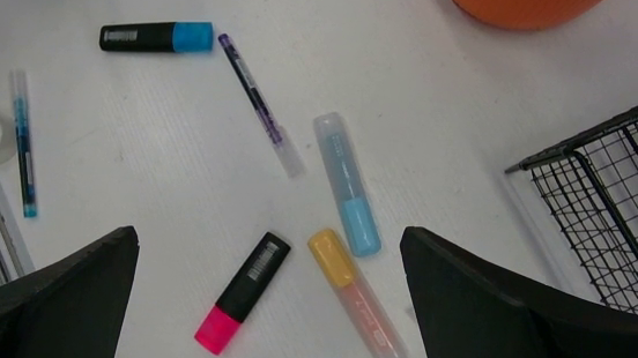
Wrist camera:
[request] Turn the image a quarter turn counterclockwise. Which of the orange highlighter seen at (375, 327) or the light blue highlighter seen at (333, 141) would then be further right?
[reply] The orange highlighter.
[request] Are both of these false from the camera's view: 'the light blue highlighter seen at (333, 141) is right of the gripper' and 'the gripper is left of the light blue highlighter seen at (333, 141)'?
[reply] No.
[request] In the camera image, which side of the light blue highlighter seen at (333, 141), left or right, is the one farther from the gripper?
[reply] Right.
